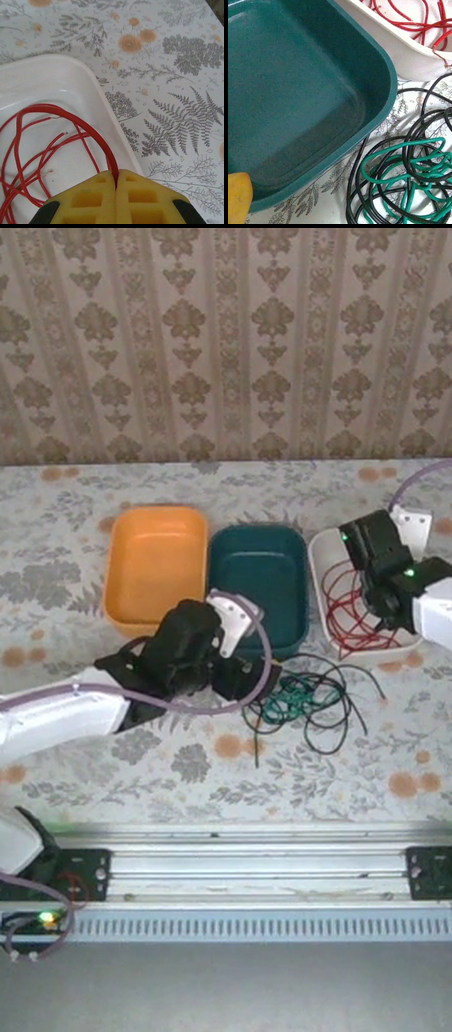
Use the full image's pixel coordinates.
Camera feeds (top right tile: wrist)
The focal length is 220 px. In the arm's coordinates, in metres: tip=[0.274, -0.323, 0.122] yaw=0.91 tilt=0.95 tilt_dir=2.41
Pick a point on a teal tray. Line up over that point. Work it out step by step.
Teal tray: at (359, 35)
Going straight down, the gripper lands at: (341, 200)
Offset right in the image ≈ 0.010 m
Offset up in the image ≈ 0.121 m
Image right, in the arm's axes = (cos(yaw), sin(yaw)) = (cos(0.91), sin(0.91)) = (0.614, 0.790)
Image up, in the arm's axes = (-sin(yaw), cos(yaw)) = (-0.790, 0.614)
Move = offset right * image right + offset up * image up = 0.010 * (0.614, 0.790) + 0.121 * (-0.790, 0.614) = (-0.089, 0.082) m
Goal = tip + move = (0.274, -0.323) + (-0.089, 0.082) = (0.185, -0.241) m
Distance to move = sqrt((-0.089)^2 + 0.082^2) = 0.121 m
Lined up before the move (within 0.02 m)? 0.121 >= 0.02, so no
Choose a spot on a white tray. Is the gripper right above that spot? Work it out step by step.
White tray: at (409, 61)
Going straight down, the gripper lands at: (341, 200)
Offset right in the image ≈ 0.058 m
Offset up in the image ≈ 0.114 m
Image right, in the arm's axes = (cos(yaw), sin(yaw)) = (cos(0.91), sin(0.91)) = (0.614, 0.790)
Image up, in the arm's axes = (-sin(yaw), cos(yaw)) = (-0.790, 0.614)
Move = offset right * image right + offset up * image up = 0.058 * (0.614, 0.790) + 0.114 * (-0.790, 0.614) = (-0.054, 0.116) m
Goal = tip + move = (0.274, -0.323) + (-0.054, 0.116) = (0.220, -0.207) m
Distance to move = sqrt((-0.054)^2 + 0.116^2) = 0.128 m
Lined up (within 0.02 m)? 0.128 >= 0.02, so no
